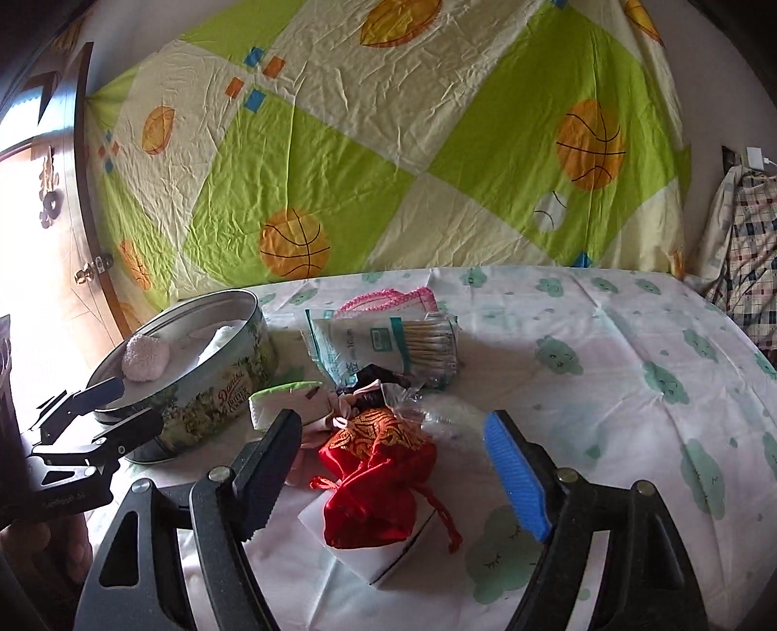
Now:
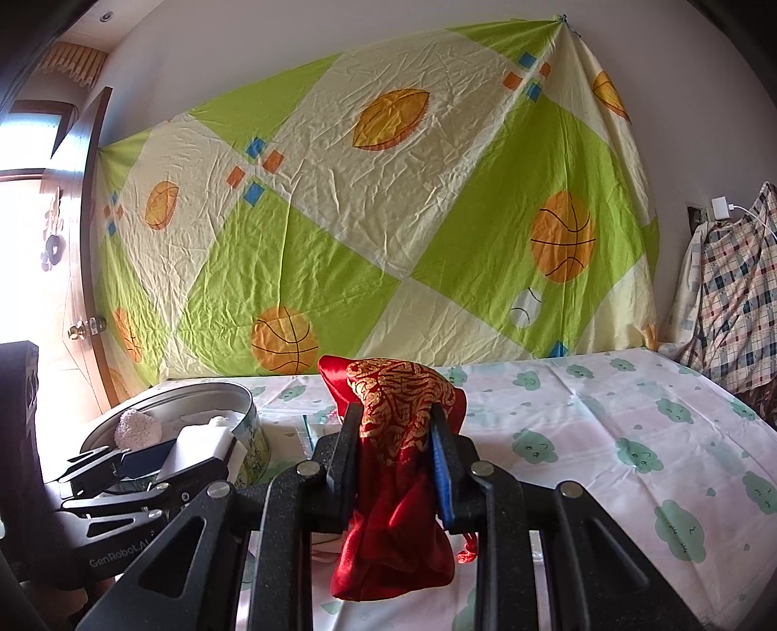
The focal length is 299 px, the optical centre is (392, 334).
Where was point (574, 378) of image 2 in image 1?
[599, 291]
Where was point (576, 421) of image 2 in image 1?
[602, 335]
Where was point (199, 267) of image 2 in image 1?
[202, 181]
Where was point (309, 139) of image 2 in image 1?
[311, 41]
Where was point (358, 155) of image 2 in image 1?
[367, 53]
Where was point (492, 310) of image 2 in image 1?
[514, 211]
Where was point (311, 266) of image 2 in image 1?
[320, 164]
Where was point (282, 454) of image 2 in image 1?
[291, 359]
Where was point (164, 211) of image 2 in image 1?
[162, 135]
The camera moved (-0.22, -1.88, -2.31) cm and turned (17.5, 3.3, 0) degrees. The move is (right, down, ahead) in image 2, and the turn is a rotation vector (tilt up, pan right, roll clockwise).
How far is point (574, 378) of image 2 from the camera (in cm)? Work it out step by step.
Match in image 1: (599, 291)
Lens distortion: too large to triangulate
Depth ≈ 39.2 cm
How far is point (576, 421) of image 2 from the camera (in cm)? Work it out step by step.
Match in image 1: (602, 335)
Lens distortion: too large to triangulate
Depth ≈ 28.7 cm
